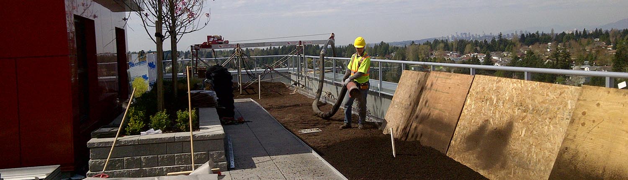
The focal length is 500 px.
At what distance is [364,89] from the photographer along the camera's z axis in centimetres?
965

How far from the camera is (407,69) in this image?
375 inches

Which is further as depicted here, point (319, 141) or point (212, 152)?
point (319, 141)

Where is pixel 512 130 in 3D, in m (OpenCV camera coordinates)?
(2.26, 0.46, 5.65)

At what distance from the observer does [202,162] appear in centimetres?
639

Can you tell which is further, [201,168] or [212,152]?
[212,152]

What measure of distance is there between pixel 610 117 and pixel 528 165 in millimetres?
1049

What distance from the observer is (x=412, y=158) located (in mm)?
6840

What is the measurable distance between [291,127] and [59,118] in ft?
15.9

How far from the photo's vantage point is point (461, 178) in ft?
18.8

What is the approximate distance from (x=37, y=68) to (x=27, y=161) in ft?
4.01

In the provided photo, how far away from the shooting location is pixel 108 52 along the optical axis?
9.18 m

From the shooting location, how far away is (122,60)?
36.6 ft

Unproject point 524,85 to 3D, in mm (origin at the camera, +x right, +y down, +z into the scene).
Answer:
(2442, -51, 5758)

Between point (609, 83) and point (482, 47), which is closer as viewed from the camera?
point (609, 83)

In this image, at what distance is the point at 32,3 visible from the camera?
20.5 feet

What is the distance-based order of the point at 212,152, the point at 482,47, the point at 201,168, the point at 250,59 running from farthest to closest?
the point at 250,59, the point at 482,47, the point at 212,152, the point at 201,168

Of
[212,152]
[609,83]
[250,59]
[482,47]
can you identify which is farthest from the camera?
[250,59]

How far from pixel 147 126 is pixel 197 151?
1.12 metres

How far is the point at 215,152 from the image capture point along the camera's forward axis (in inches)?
254

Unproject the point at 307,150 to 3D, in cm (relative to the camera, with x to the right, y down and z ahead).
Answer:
(-10, 96, 792)

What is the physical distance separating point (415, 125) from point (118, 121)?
191 inches

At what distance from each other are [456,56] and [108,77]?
8636 millimetres
